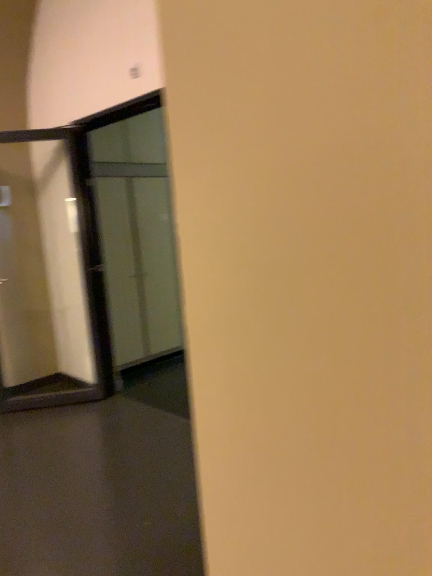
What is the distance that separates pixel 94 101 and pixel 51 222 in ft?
4.01

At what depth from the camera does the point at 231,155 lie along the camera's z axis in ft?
2.81

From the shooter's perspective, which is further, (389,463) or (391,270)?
(389,463)

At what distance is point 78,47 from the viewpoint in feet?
11.4

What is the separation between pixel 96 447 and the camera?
10.3ft

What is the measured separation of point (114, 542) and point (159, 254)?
2.81 m

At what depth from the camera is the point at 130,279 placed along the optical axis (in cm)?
432

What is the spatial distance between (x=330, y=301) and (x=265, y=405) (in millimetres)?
263

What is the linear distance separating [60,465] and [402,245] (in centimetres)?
282

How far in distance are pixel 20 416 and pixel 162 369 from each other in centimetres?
130

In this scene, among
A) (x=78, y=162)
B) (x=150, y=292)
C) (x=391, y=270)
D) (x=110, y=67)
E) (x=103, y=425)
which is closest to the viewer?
(x=391, y=270)

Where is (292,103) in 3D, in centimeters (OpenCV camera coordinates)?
(12, -28, 75)

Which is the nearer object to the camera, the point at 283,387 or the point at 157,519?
the point at 283,387

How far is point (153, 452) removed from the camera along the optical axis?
299 centimetres

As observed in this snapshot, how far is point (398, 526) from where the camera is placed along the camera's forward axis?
737mm

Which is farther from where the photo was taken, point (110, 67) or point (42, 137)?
point (42, 137)

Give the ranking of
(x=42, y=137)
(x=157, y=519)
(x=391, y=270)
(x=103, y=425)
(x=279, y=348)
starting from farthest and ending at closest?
(x=42, y=137)
(x=103, y=425)
(x=157, y=519)
(x=279, y=348)
(x=391, y=270)

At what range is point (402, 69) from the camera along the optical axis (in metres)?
0.63

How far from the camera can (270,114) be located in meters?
0.79

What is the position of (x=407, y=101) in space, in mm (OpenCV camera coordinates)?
(252, -236, 632)

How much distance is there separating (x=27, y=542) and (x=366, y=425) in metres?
2.09

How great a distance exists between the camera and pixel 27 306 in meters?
4.29

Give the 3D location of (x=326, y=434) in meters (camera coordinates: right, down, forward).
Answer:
(0.19, 0.26, 0.82)
